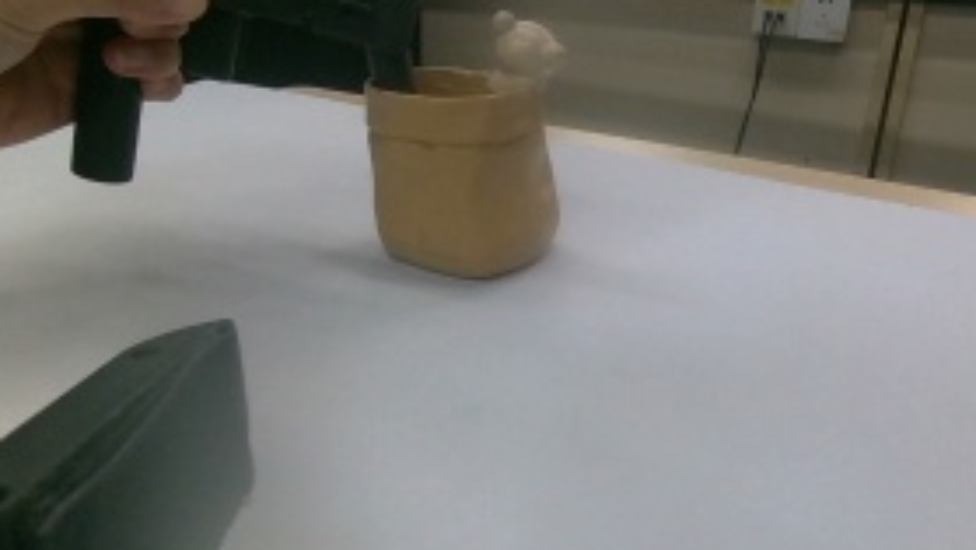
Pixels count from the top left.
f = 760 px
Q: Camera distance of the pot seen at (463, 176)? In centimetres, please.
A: That's 30.9 centimetres.
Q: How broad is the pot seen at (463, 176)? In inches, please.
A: Approximately 3.0 inches.
